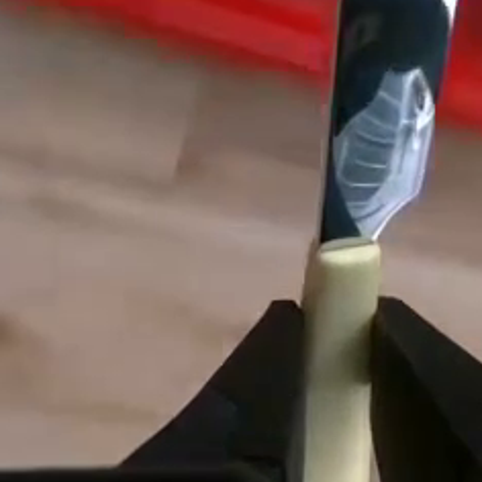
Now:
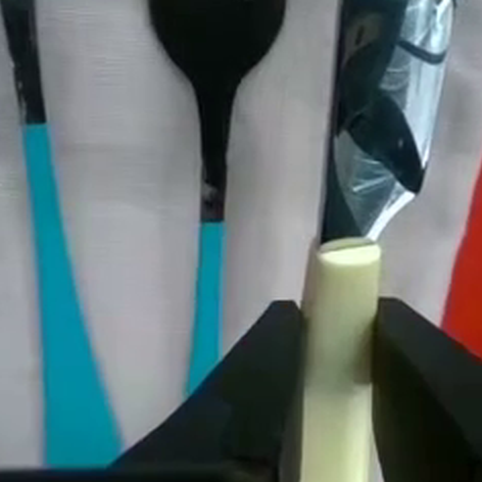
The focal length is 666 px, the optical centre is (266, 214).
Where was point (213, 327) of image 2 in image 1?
out of view
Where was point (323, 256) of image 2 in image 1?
moved
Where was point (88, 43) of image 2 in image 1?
out of view
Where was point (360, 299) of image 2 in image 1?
moved
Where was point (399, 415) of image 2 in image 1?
on the gripper
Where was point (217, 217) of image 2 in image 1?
out of view
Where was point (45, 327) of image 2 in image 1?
out of view
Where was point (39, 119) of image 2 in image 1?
out of view
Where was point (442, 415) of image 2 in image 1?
on the gripper
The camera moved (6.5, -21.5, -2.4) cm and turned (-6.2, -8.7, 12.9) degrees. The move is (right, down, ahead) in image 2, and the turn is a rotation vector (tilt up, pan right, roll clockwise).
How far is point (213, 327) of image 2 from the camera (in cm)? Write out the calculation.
Same point in image 1: out of view, so can't triangulate
Depth by eye ~ 16.0 cm
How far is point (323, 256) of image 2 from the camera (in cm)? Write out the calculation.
Same point in image 1: it moved, so can't triangulate
Depth by eye ~ 9.9 cm
